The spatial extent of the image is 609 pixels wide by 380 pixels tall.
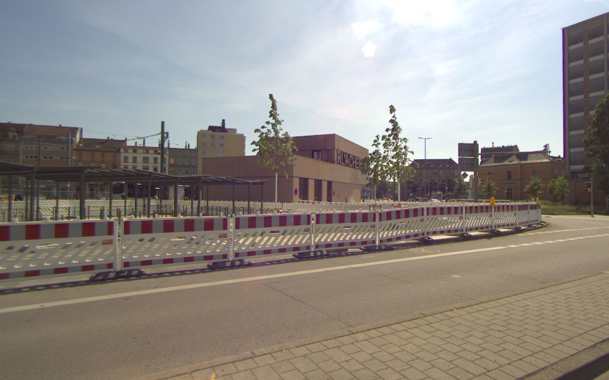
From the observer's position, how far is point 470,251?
880 cm

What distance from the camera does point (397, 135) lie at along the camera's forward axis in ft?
57.5

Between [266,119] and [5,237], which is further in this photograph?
[266,119]

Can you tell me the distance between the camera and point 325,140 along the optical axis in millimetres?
35659

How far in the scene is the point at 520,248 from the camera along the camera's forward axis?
926cm

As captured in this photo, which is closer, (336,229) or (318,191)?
(336,229)

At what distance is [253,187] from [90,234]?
72.0ft

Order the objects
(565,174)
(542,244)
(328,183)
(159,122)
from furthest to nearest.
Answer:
(565,174) > (328,183) > (159,122) > (542,244)

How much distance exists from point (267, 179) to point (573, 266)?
22781 mm

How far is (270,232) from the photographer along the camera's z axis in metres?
14.5

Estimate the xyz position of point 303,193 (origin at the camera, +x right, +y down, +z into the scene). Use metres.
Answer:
(-0.10, 0.27, 29.73)

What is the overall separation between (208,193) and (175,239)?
18381mm

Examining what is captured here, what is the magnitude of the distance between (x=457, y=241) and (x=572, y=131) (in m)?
84.3

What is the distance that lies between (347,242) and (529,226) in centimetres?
1102

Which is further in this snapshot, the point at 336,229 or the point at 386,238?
the point at 336,229

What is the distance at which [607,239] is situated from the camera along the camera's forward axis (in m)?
10.9

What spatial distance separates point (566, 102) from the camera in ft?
248

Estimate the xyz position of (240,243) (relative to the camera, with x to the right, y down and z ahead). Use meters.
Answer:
(-1.90, 1.51, 10.38)

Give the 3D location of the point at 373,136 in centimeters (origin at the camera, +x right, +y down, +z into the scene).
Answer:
(464, -345, 2350)

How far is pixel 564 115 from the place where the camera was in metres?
75.9

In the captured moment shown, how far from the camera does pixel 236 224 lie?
7765 millimetres

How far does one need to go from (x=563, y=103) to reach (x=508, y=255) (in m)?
88.1

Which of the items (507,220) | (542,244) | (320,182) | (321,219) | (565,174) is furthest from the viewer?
(565,174)
